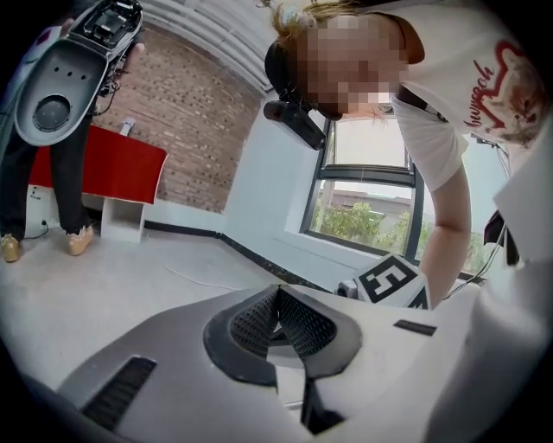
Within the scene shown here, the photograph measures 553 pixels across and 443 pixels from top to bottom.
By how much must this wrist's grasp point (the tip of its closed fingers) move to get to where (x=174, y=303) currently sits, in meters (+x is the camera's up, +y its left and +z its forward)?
(-0.300, 0.437, 0.294)

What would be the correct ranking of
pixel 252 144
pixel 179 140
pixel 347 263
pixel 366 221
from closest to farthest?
pixel 347 263
pixel 366 221
pixel 179 140
pixel 252 144

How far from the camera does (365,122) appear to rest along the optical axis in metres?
1.09

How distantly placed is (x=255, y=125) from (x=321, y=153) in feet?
4.25

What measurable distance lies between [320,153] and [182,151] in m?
1.61

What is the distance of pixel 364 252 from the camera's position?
2.840 feet

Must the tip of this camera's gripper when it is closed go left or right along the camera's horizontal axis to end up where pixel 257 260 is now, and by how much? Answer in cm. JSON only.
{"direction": "left", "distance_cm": 19.6}

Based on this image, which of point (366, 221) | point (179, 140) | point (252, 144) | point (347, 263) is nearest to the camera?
point (347, 263)

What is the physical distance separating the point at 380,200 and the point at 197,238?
1986 millimetres

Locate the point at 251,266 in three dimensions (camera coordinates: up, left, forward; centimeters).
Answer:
(-42.5, 23.3, 109.9)

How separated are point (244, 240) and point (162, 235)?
88.5 centimetres

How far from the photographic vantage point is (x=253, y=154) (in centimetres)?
164.6

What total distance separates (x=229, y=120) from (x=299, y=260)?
205.2 cm

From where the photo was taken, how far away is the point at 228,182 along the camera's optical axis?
1.81m

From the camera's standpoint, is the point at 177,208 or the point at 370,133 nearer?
the point at 370,133

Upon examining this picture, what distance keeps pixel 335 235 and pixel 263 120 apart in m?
1.89

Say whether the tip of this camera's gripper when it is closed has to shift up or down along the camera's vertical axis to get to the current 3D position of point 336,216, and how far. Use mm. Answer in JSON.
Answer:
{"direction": "up", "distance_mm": 75}

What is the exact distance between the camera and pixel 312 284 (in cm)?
83.4

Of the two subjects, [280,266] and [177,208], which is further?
[177,208]

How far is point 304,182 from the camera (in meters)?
1.17

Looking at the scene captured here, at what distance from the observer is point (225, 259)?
3.579 feet

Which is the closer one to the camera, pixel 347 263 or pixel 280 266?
pixel 347 263

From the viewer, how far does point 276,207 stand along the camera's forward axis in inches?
46.97

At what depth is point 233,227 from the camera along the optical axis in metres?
1.59

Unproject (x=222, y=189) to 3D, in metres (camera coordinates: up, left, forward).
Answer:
(0.419, 0.791, 1.770)

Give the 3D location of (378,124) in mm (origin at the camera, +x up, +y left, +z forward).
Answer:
(1019, -1089, 995)

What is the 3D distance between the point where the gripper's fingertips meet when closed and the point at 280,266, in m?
0.99
